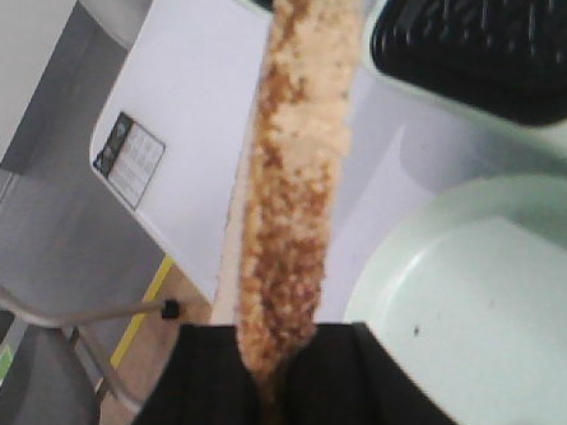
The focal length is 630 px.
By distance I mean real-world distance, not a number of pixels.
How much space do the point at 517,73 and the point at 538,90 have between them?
0.049 feet

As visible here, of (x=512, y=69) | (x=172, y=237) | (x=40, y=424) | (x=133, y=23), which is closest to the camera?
(x=512, y=69)

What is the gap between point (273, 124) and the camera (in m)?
0.085

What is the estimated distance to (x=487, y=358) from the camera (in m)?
0.307

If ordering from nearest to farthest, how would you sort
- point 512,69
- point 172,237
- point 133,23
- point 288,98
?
point 288,98 → point 512,69 → point 172,237 → point 133,23

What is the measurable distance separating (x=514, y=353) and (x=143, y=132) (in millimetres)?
452

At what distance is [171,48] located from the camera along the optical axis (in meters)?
0.642

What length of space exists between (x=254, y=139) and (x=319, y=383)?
3.6cm

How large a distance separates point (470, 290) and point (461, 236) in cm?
3.0

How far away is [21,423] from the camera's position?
4.730ft

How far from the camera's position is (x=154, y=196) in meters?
0.588

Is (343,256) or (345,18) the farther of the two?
(343,256)

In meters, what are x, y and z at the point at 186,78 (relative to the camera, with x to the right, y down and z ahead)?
(-0.094, -0.130, 0.602)

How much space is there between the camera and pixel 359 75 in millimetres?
430

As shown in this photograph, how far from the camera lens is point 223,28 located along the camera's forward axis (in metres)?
0.576

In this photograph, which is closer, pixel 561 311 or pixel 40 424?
pixel 561 311

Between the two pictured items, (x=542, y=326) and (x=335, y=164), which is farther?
(x=542, y=326)

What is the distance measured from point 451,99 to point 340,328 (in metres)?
0.216

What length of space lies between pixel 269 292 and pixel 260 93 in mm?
28

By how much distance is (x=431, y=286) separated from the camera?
0.338 m

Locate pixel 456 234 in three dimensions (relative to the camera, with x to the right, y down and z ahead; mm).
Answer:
(91, 12, 336)

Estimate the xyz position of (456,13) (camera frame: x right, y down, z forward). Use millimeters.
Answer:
(86, -99, 314)

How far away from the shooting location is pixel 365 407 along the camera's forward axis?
87 mm
